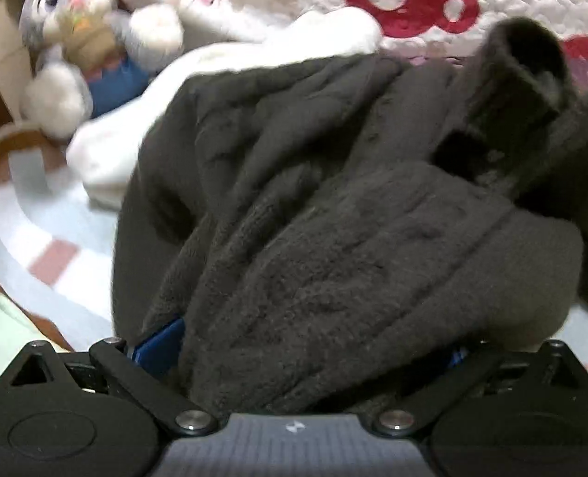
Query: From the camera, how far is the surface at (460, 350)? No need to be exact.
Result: 9 centimeters
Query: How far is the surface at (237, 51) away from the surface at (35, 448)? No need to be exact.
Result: 50 centimeters
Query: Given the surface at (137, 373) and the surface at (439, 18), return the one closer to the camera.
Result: the surface at (137, 373)
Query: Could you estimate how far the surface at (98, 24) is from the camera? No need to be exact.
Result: 44 centimeters
